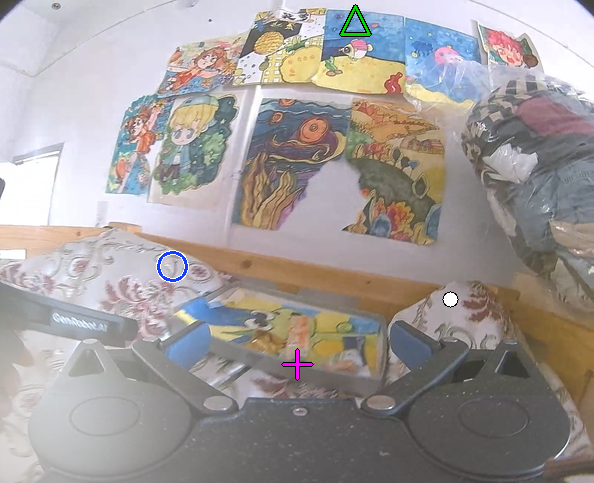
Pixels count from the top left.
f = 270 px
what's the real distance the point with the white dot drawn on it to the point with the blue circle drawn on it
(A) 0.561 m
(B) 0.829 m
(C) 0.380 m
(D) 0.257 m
A
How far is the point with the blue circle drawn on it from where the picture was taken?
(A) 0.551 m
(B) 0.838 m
A
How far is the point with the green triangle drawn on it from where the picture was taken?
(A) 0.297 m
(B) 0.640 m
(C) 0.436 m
B
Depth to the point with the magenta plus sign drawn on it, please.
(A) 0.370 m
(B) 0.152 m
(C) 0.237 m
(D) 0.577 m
A
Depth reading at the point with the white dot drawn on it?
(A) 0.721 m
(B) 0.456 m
B
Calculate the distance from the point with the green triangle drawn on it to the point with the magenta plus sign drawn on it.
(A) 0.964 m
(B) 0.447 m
A
